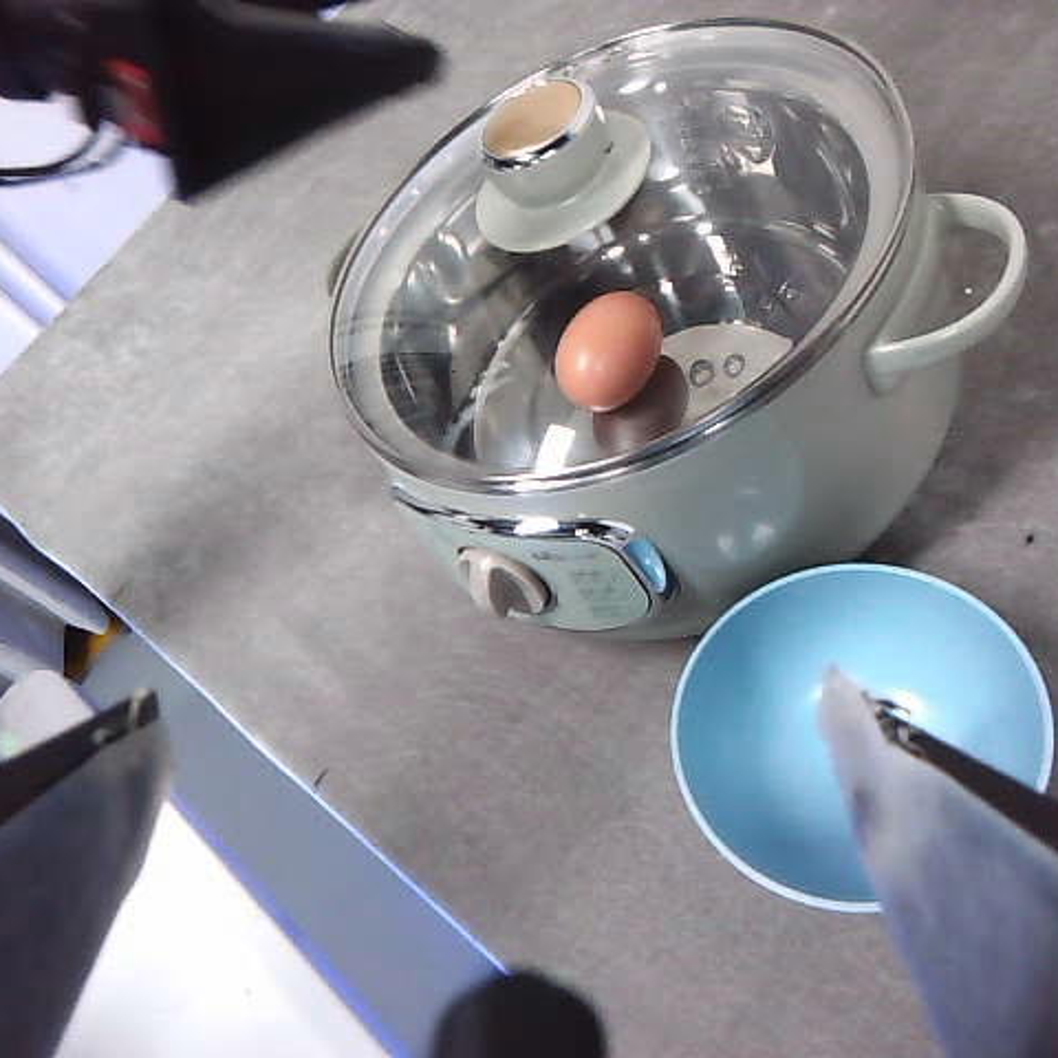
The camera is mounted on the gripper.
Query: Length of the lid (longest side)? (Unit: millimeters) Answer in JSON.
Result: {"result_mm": 234}
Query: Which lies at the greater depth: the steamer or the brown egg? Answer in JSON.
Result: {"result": "brown egg"}
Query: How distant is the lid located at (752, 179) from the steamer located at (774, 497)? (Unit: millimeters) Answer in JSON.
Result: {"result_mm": 158}
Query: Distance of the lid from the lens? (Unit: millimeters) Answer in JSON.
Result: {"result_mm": 424}
